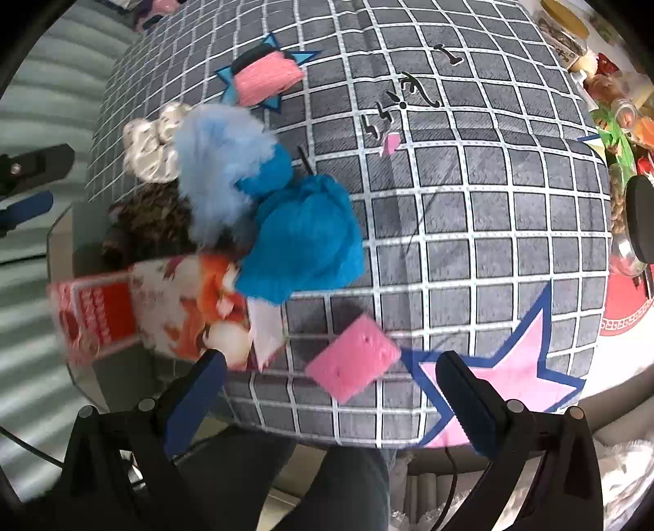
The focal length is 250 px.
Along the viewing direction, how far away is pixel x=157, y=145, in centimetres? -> 15.2
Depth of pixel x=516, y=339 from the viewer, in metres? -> 0.175
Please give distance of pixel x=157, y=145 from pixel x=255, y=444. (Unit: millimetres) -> 495
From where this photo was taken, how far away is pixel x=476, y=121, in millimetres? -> 155
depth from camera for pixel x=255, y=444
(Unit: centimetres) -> 39.6
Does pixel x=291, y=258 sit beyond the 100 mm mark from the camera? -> yes
